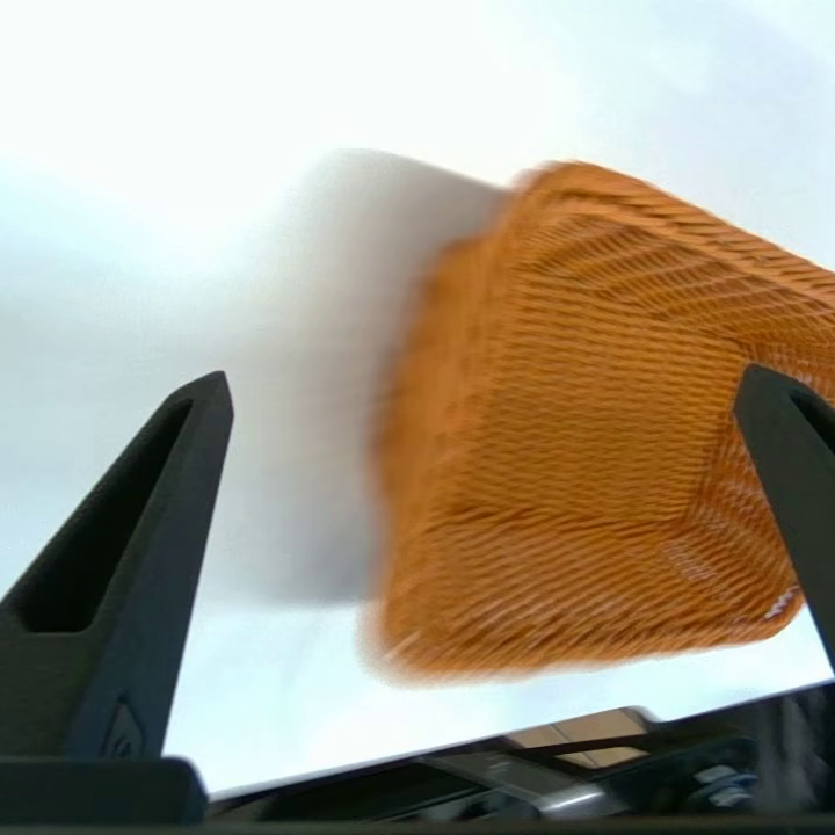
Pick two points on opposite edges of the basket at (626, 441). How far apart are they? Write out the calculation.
Physical size ≈ 19.6 cm
Edge pixels: (509, 673), (720, 219)
Size in pixels = √((720 - 509)² + (673 - 219)²) = 501 px
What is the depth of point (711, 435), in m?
0.436
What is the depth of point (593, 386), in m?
0.383
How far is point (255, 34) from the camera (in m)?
0.255
